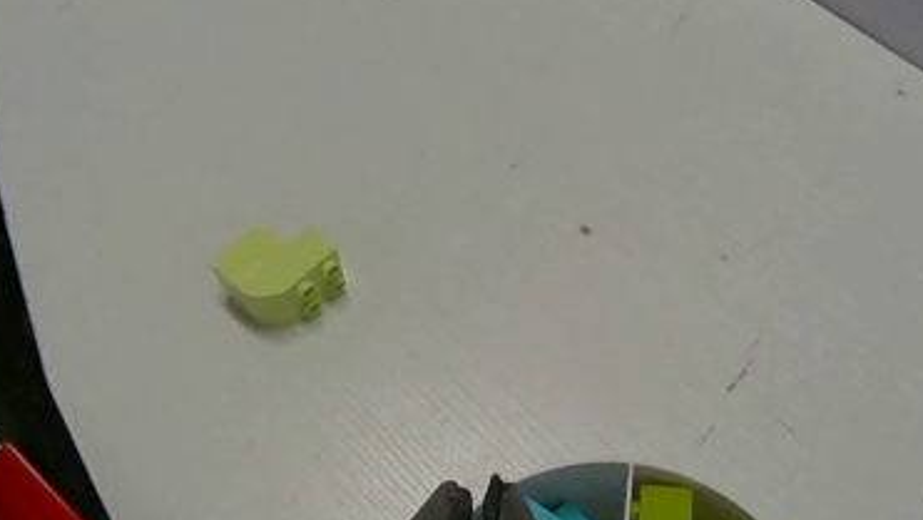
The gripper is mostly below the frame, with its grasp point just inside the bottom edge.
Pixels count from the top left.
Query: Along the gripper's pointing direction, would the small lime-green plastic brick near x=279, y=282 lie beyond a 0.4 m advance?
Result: no
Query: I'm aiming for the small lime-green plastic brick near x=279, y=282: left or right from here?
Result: left
